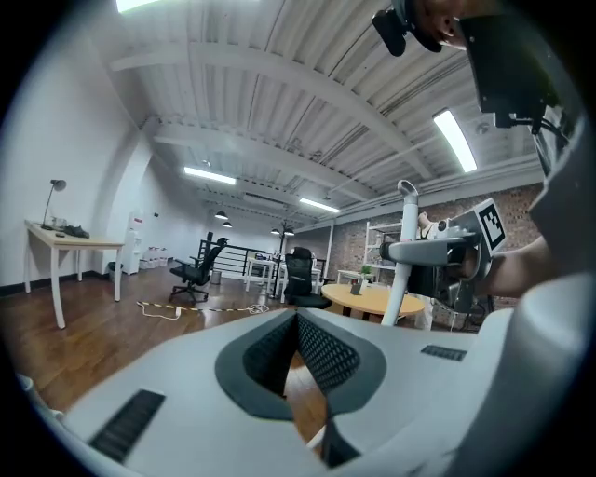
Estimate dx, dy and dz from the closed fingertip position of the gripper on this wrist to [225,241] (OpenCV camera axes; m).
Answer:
(-1.339, 0.109, 2.327)

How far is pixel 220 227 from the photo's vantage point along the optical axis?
610.4 centimetres

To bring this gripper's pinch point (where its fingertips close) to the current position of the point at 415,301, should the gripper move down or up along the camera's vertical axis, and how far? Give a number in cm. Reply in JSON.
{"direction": "down", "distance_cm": 64.6}

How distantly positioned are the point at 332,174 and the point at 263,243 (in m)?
4.29

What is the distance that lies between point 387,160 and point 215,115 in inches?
128.50

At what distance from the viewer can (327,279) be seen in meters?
2.19

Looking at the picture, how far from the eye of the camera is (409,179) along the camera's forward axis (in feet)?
9.74

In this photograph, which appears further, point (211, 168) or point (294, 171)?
point (211, 168)

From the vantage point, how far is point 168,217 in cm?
380.9

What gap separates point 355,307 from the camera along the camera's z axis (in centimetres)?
97.3

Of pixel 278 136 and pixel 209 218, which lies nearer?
pixel 278 136

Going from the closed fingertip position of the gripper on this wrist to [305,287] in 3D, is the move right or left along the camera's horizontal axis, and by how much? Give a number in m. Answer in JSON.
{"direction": "right", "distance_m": 0.125}

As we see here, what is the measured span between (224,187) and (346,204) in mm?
4995

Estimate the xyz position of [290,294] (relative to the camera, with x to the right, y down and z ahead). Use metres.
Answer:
(-0.113, 0.898, 1.941)

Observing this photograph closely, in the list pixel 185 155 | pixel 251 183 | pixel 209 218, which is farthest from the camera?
pixel 209 218

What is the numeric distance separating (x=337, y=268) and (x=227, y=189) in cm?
551.4

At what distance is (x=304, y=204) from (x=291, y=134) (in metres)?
3.27

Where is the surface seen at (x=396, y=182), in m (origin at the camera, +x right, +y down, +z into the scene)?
(2.682, -1.389, 3.272)

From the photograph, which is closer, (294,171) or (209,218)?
(294,171)

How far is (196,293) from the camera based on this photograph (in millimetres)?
2426

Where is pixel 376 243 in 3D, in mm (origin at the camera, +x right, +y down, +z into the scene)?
(2011, 272, 3322)

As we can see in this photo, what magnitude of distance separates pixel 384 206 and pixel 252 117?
13.624ft

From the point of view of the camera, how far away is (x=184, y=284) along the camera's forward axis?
2682mm

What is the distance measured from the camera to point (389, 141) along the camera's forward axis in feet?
5.75

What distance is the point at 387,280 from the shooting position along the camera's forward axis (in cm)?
334.8

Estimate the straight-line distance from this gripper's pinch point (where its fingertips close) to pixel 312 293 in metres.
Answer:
2.38

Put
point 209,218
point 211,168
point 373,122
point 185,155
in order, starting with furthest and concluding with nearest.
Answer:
point 209,218
point 211,168
point 185,155
point 373,122
